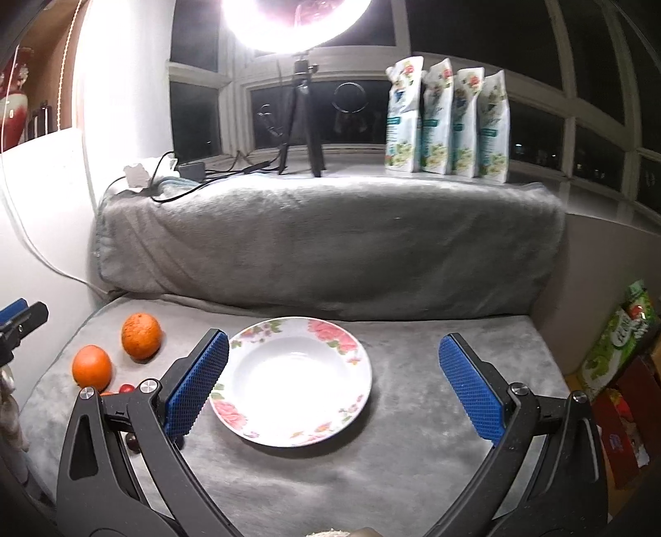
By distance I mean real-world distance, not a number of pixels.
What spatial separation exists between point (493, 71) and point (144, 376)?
4.636 ft

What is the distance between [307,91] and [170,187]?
0.26 m

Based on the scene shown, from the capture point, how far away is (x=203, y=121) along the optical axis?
32.23 inches

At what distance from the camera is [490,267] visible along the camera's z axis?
0.983ft

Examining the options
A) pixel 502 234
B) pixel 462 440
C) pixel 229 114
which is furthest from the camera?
pixel 229 114

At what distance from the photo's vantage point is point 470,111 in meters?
0.35

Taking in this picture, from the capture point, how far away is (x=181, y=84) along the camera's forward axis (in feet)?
1.97

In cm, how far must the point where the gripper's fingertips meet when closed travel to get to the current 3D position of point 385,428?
16.3

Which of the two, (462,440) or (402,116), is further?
(402,116)

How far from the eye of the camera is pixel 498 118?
34.7cm

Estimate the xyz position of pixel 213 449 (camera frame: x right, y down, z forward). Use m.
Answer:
(-0.120, 0.191, 0.184)

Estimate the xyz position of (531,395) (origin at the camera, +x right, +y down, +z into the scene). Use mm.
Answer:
(67, 46, 57)

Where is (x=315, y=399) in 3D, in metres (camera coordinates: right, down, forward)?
(-0.018, 0.148, 0.242)

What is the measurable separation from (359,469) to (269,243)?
0.27 meters

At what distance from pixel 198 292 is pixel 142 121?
0.49m

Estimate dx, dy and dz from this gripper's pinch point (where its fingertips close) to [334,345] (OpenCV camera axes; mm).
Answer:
(2, 66, 165)

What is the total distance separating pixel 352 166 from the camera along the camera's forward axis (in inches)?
19.72

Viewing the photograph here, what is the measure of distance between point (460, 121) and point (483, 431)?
0.48 meters

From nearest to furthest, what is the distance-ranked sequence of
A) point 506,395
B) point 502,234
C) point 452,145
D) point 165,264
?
point 506,395 → point 502,234 → point 165,264 → point 452,145

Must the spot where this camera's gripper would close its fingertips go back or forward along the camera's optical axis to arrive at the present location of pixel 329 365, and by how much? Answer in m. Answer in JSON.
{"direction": "forward", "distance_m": 0.150}

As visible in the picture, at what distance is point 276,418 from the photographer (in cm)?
21.8

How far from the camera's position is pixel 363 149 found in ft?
3.19

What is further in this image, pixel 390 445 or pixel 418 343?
pixel 418 343

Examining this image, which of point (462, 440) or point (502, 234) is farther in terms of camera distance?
point (502, 234)

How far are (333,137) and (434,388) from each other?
102.3cm

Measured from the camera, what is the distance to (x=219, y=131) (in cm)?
90.5

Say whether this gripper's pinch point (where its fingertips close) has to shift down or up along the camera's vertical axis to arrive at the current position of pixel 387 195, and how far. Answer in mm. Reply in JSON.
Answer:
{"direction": "up", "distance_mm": 112}
